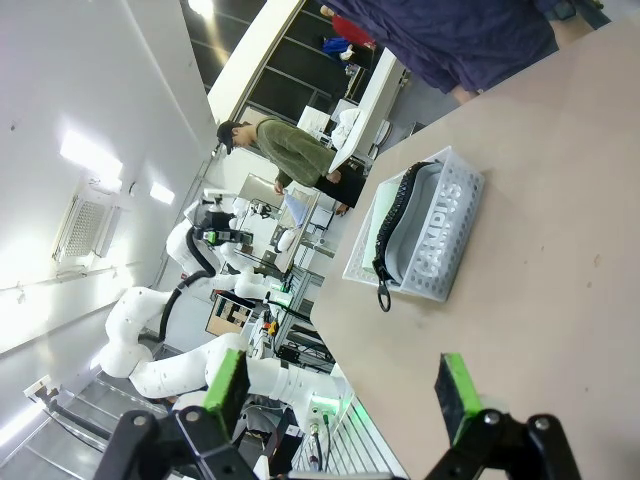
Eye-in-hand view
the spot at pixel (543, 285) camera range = 0.30 m
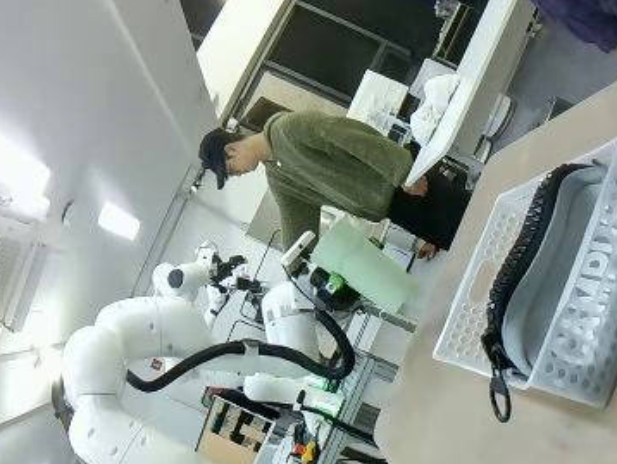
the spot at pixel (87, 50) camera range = 2.89 m
